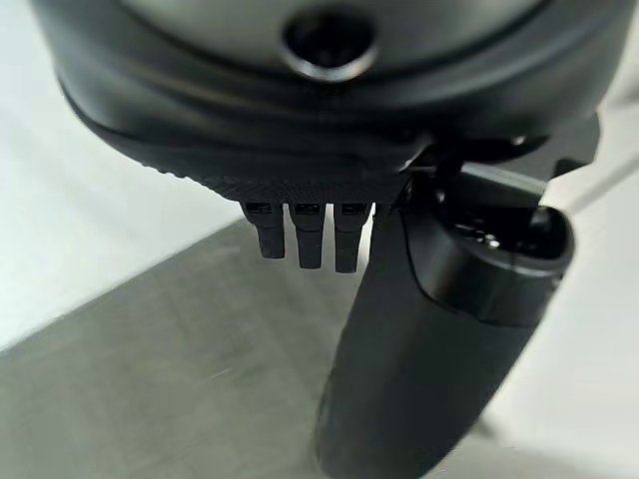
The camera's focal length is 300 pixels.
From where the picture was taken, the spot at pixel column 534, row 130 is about 6 centimeters away.
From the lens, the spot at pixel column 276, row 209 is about 11 centimeters away.
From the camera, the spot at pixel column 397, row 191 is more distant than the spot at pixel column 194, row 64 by 3 centimeters.
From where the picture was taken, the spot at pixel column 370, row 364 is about 8 centimeters away.
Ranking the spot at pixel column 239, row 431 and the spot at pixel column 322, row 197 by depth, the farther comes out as the spot at pixel column 239, row 431.
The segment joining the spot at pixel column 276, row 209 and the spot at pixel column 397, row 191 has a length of 5 centimeters.
